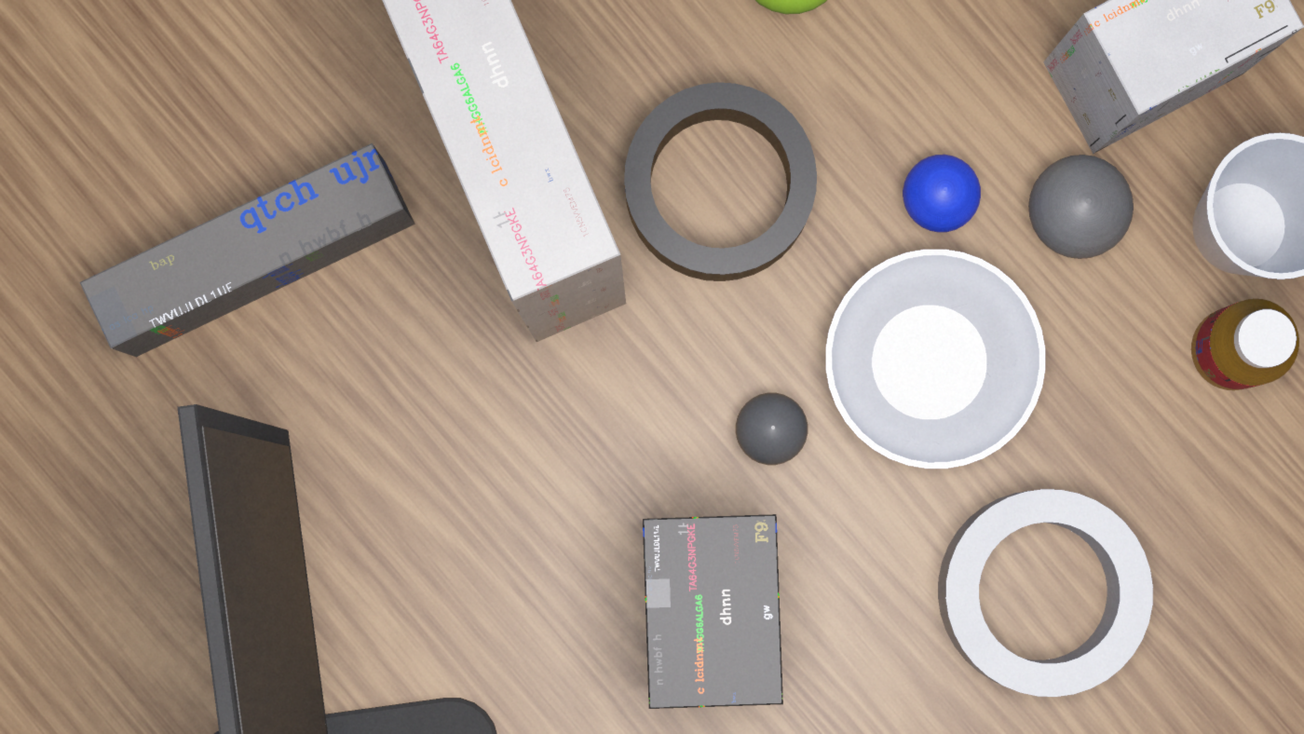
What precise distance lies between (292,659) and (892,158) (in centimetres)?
46.1

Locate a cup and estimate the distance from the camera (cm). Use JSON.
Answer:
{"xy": [1256, 210], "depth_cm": 170.8}

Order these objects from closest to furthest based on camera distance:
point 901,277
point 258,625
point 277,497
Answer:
point 258,625, point 277,497, point 901,277

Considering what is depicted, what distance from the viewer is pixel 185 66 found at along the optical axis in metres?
1.72

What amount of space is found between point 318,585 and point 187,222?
0.21 m

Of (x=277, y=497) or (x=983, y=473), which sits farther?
(x=983, y=473)

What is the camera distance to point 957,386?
1.70m

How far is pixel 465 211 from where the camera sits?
1712 mm

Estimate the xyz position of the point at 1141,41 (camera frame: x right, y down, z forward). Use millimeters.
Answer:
(247, -164, 1554)

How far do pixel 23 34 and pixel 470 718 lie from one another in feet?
1.49

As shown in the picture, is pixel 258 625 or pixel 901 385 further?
pixel 901 385

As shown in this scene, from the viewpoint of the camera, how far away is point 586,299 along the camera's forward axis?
1568 millimetres

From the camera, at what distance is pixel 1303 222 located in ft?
5.50

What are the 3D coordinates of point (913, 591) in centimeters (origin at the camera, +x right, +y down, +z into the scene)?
(14.4, 12.4, 170.1)

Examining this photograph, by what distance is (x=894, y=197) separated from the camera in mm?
1713

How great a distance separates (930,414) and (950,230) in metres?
0.10

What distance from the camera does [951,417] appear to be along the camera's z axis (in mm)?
1701

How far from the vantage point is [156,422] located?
5.597ft
